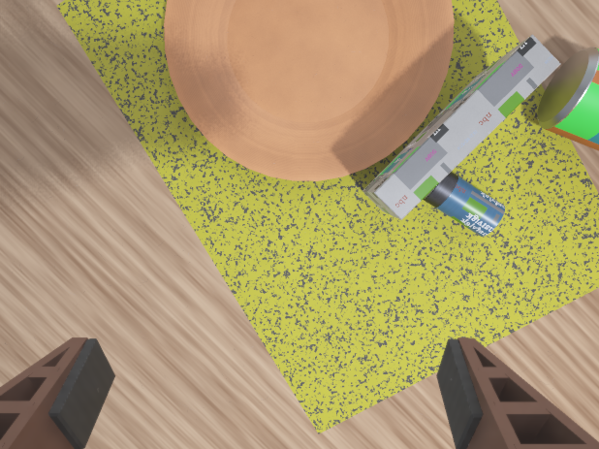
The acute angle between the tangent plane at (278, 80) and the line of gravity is 90°.
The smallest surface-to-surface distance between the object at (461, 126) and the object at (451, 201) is 0.009 metres.
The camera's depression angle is 83°.
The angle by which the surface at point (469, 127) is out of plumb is 90°.
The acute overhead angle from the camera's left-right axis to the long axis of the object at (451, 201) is 32°.
